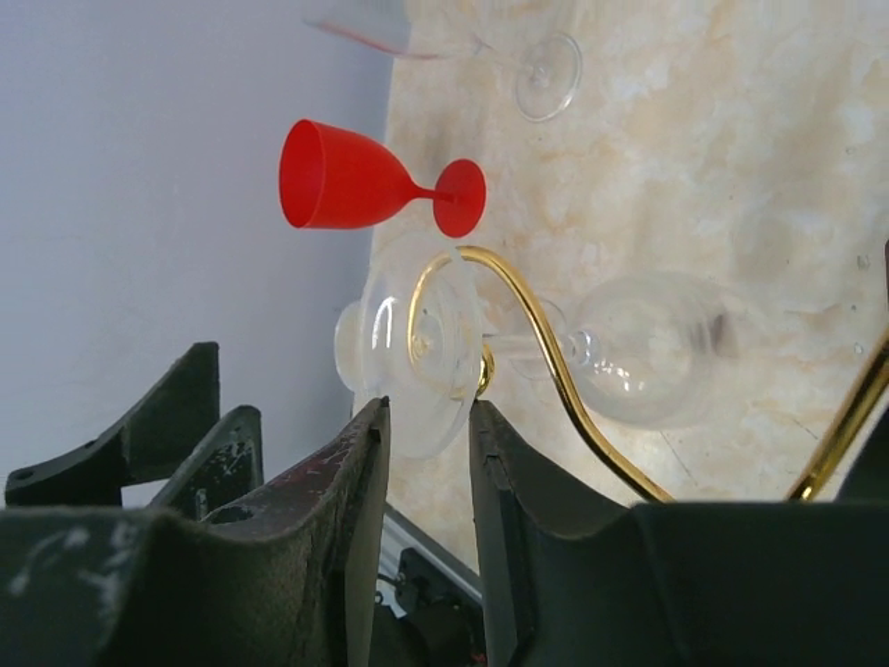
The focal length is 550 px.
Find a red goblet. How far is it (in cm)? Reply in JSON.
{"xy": [341, 179], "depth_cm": 40.3}
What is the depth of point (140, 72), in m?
0.504
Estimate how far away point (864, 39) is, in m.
0.288
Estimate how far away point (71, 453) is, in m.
0.282
